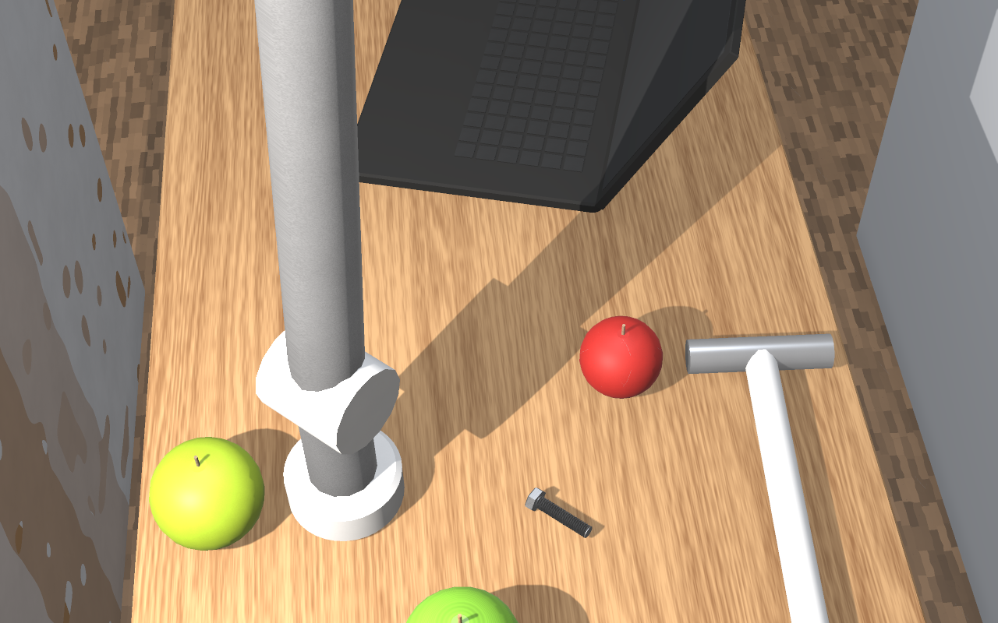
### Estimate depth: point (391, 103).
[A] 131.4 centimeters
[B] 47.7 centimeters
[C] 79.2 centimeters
A

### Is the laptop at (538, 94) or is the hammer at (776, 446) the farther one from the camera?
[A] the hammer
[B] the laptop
B

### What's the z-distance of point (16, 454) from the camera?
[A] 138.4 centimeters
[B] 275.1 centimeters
A

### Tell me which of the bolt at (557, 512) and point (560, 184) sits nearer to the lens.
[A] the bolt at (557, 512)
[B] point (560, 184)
A

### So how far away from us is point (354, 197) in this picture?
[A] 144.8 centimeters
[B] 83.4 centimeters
B

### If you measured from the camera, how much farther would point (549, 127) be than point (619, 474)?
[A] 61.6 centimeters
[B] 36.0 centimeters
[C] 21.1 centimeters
C

